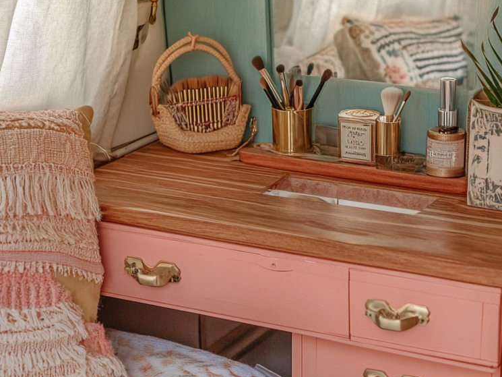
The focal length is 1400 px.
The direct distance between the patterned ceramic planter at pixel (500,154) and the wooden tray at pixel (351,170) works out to 0.3 m.
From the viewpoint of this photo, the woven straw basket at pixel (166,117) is 2.2 m away.
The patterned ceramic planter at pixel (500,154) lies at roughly 1.9 m from the camera.
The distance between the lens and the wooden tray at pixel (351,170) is 2.1 m.
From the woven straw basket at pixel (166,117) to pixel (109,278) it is 0.3 m.
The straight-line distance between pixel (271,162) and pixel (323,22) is 0.2 m.
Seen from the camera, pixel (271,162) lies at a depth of 2.2 m.
